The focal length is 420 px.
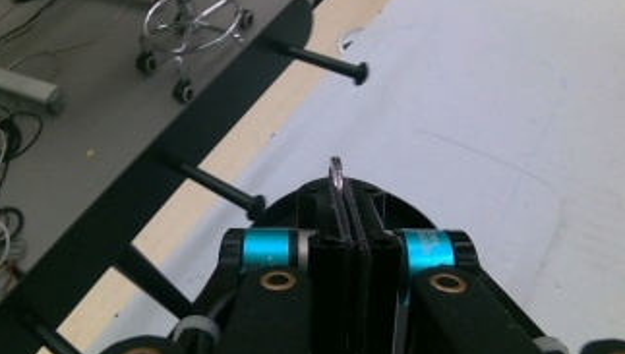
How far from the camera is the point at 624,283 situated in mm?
294

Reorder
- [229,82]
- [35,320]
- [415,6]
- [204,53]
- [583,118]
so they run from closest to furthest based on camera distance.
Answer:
[35,320] < [229,82] < [583,118] < [415,6] < [204,53]

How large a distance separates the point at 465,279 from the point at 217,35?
4.985 ft

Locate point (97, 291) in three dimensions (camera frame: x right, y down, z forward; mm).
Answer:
(-176, 94, 333)

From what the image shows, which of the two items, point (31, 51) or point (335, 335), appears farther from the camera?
point (31, 51)

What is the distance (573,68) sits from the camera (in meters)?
0.406

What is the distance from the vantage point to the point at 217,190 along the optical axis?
0.458 feet

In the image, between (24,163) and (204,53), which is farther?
(204,53)

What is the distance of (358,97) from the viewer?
406 mm

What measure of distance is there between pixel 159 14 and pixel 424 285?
1689 mm

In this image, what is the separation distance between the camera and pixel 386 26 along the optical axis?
45.9 centimetres

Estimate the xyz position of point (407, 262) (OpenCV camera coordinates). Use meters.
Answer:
(0.019, 0.017, 0.085)

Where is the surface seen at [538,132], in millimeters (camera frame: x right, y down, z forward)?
(194, -38, 369)

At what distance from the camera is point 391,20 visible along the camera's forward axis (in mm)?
463

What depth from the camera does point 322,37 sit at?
0.483m

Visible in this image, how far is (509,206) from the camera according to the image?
13.09 inches

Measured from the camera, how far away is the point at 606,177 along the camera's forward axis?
0.341 metres

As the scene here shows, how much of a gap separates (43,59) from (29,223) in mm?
701

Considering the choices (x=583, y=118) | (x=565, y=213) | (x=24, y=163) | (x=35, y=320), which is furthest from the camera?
(x=24, y=163)

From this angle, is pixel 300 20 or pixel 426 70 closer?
pixel 300 20

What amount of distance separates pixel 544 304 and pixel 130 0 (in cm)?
179.8

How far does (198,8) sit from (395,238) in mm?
1613

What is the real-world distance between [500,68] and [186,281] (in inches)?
13.64
